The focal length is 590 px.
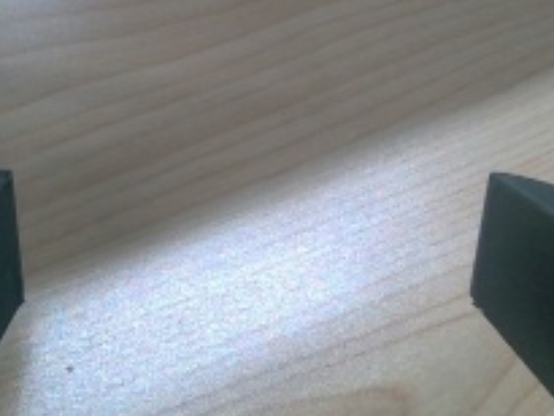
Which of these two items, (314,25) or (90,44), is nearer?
(90,44)

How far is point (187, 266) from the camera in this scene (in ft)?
0.411

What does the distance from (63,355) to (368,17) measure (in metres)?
0.141

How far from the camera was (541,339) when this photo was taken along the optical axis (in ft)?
0.293

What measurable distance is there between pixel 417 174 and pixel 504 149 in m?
0.031

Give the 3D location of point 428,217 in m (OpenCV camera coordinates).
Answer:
(0.036, 0.002, 0.151)

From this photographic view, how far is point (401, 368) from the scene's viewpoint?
0.126m

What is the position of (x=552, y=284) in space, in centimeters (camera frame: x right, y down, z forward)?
(3.7, 1.0, 8.6)

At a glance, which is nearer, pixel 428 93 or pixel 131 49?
pixel 131 49

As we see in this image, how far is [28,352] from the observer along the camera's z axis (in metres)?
0.106

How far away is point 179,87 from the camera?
15.3 centimetres

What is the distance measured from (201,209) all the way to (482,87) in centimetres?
10.1

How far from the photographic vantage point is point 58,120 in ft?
0.449

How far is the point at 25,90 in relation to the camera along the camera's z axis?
0.457ft

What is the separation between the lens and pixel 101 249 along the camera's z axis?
0.122m

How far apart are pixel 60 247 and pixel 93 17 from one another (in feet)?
0.247

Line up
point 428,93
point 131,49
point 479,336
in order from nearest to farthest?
point 479,336 < point 131,49 < point 428,93

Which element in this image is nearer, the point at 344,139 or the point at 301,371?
the point at 301,371

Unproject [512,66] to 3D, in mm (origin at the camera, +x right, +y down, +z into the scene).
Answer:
(74, -46, 196)

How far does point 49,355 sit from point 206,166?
0.057 metres

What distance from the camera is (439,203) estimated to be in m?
0.154

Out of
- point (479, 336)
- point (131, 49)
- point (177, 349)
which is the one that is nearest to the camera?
point (177, 349)
